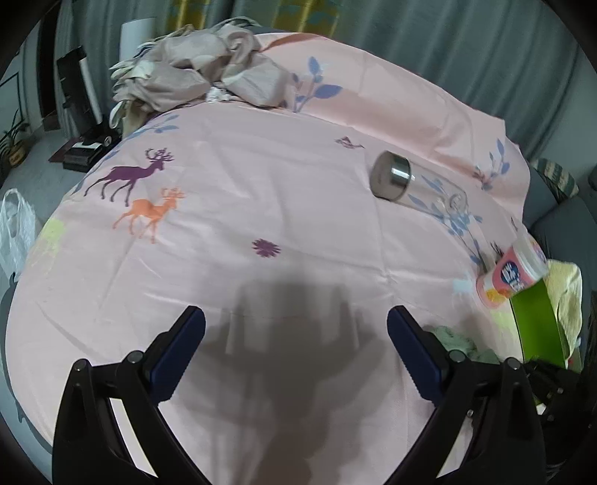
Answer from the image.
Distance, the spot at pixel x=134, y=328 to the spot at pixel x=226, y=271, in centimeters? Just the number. 8.9
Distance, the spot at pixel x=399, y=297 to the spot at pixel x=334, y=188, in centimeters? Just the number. 15.6
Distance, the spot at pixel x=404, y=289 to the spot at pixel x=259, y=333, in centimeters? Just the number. 14.8
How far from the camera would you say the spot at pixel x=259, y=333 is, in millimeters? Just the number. 154
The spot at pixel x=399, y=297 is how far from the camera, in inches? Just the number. 8.0
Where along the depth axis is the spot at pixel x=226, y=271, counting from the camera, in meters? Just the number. 0.177
